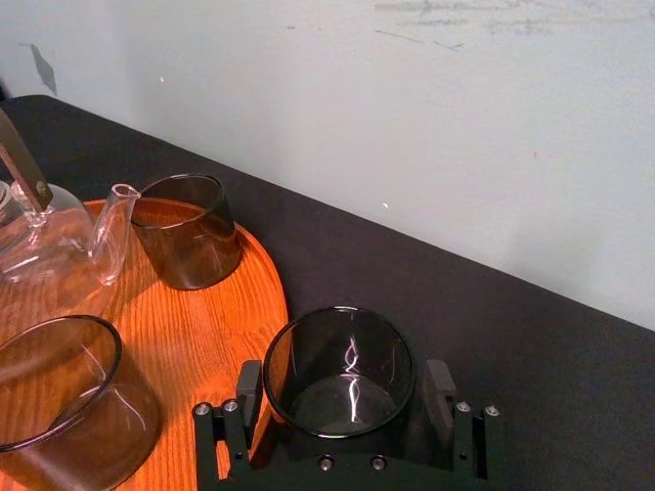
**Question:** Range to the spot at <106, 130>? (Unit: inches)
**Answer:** 22.8

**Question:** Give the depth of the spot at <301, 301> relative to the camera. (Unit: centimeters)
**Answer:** 29.0

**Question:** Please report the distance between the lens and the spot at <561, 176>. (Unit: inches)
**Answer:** 9.5

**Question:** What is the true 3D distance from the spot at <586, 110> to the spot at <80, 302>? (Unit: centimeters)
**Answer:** 31.8

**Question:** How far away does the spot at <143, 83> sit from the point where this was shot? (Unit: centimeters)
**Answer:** 48.4

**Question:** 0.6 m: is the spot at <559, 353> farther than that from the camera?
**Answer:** No

